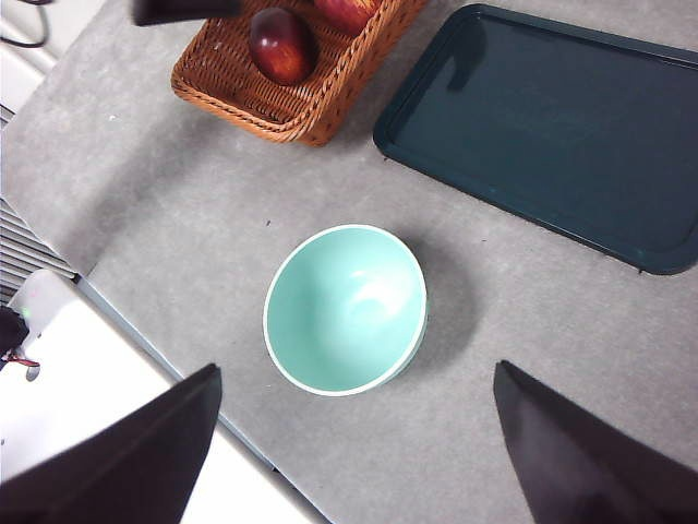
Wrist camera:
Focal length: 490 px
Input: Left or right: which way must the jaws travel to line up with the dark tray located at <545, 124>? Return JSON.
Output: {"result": "right"}
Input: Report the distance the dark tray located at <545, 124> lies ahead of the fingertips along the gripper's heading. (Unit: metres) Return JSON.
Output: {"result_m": 0.29}
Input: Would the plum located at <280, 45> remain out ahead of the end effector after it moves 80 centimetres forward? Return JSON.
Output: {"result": false}
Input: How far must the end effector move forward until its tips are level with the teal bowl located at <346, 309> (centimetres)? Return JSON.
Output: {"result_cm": 24}
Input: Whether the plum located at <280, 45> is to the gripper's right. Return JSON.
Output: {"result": false}
